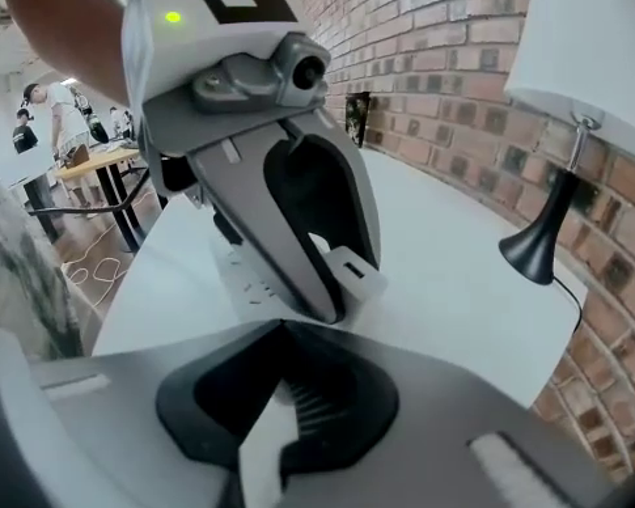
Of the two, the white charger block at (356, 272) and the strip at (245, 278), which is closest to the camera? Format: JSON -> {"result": "white charger block"}
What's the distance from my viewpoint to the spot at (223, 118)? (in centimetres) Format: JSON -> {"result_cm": 8.2}
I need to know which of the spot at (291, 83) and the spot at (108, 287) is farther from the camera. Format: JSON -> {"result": "spot at (108, 287)"}
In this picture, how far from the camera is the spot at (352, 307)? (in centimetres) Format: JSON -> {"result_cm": 12.0}
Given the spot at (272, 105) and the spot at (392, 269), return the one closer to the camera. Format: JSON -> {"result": "spot at (272, 105)"}
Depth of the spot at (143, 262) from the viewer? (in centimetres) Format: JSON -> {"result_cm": 17.2}
